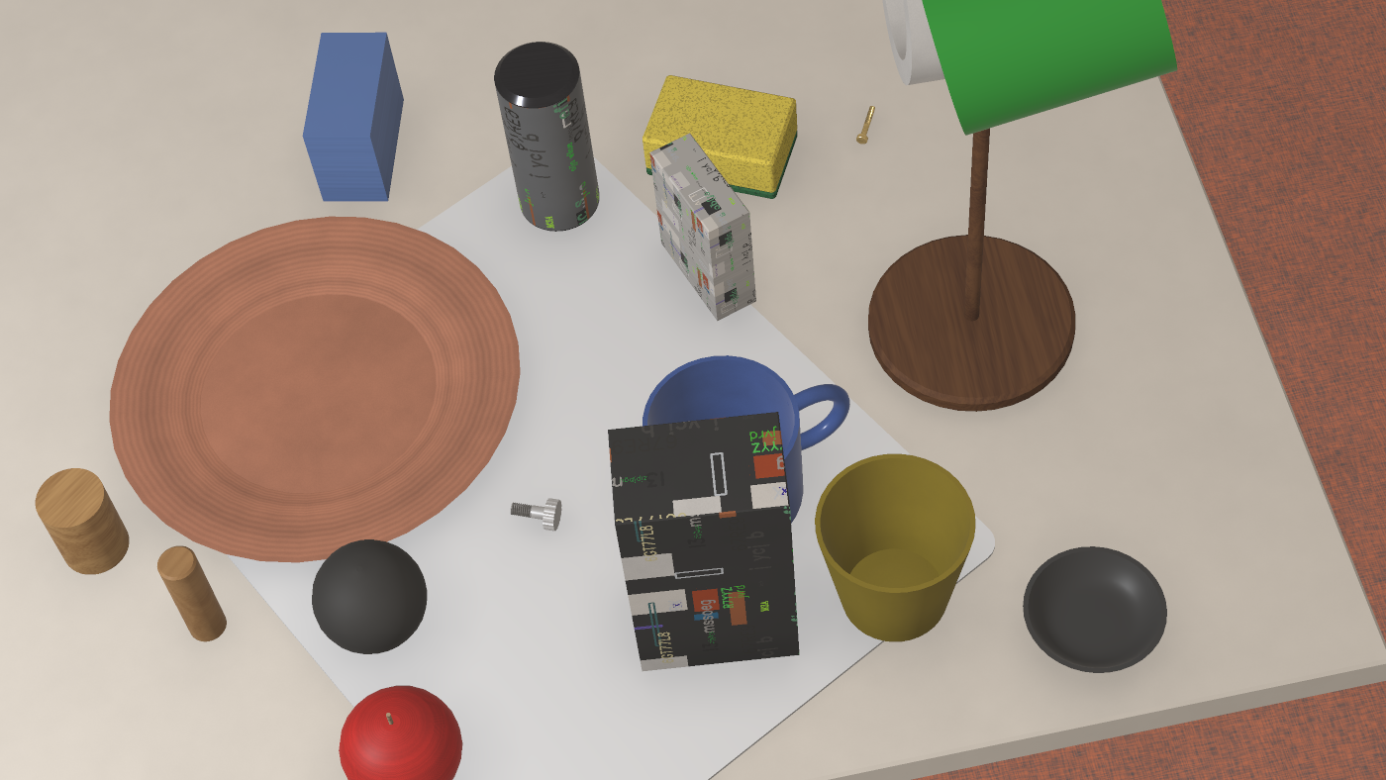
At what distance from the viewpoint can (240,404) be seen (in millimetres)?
1519

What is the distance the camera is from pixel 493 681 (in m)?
1.406

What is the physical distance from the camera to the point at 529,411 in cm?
150.7

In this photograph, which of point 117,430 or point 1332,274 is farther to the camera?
point 1332,274

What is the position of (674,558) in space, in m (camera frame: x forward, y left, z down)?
(1.294, 0.010, 0.091)

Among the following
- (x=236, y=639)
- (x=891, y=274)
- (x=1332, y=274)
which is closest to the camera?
(x=236, y=639)

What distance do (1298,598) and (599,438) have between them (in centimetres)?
43.0

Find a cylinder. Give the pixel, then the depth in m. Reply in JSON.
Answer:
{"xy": [82, 521], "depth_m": 1.419}

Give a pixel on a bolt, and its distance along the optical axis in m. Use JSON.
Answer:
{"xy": [862, 136], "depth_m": 1.602}

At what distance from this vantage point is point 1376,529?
2.329 metres

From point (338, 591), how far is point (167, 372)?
0.781 ft

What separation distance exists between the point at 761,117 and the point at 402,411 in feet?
1.000

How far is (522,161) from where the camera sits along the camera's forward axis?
5.001 feet

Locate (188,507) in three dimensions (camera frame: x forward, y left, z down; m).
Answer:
(1.469, 0.307, 0.071)

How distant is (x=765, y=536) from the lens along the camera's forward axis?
1.282m

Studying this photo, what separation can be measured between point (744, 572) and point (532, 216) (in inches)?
14.21

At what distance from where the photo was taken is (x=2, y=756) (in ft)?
4.601

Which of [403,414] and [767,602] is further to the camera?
[403,414]

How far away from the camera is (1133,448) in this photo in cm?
146.6
